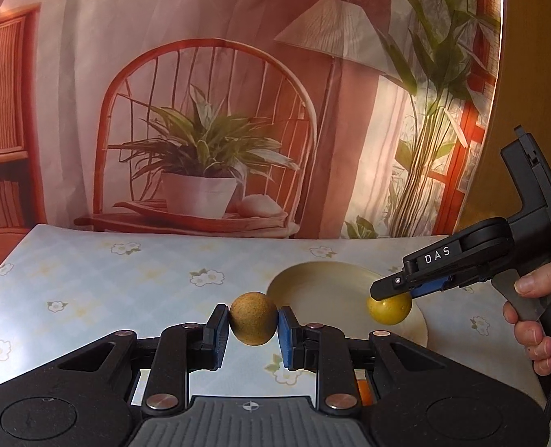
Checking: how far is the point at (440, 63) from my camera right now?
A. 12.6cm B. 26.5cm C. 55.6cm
C. 55.6cm
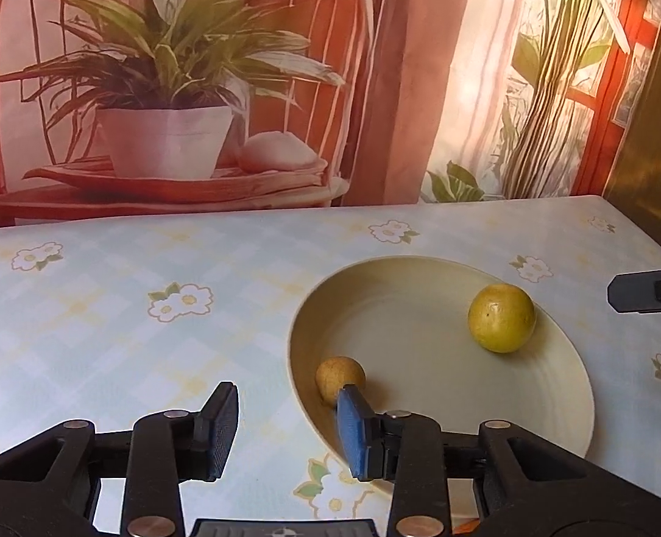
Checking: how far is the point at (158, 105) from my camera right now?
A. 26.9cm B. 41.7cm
B. 41.7cm
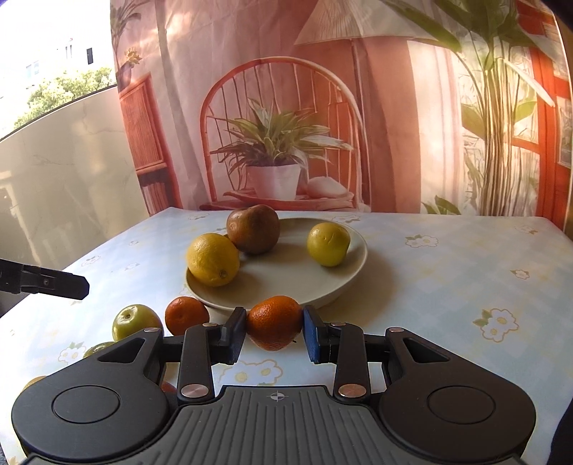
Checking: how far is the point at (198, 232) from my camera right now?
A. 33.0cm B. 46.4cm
B. 46.4cm
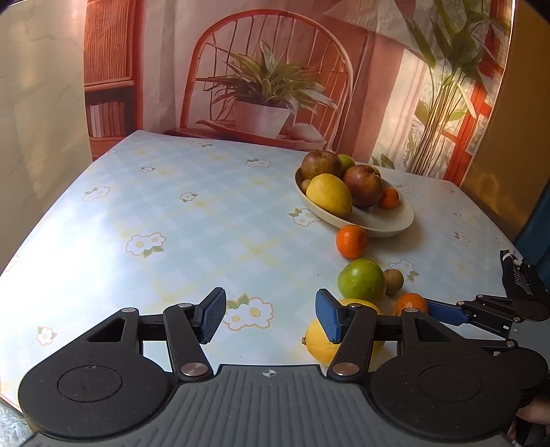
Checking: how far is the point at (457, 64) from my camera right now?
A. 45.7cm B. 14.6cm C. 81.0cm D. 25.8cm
A. 45.7cm
